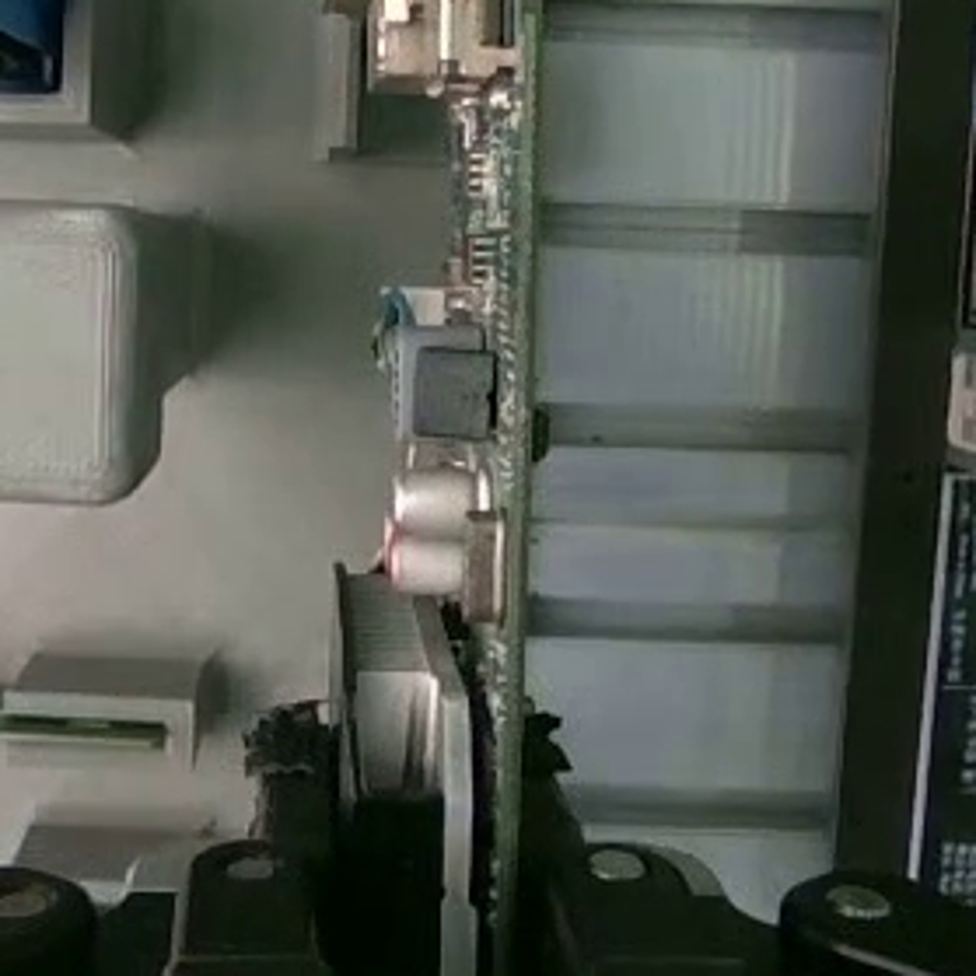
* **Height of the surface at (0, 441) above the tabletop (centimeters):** 14.5
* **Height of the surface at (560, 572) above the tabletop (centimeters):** 0.0
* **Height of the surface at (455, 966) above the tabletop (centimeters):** 15.9
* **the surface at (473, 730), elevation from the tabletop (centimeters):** 14.9
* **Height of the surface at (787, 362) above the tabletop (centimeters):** 0.0
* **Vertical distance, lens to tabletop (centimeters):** 27.2
